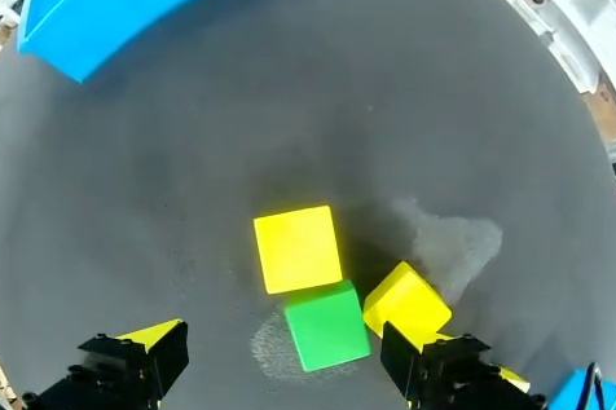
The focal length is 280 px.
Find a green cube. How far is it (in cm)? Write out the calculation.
Position in the image: (328, 327)
Opposite edges: (291, 337), (362, 316)
Apparent span = sqrt((362 - 291)^2 + (337 - 316)^2) = 74 px
Actual span ≈ 2.8 cm
Distance from the camera = focal length * actual span / apparent span = 280 * 2.8 / 74 = 10.6 cm
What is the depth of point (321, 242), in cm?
10.0
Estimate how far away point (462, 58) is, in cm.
12.5
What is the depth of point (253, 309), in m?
0.128
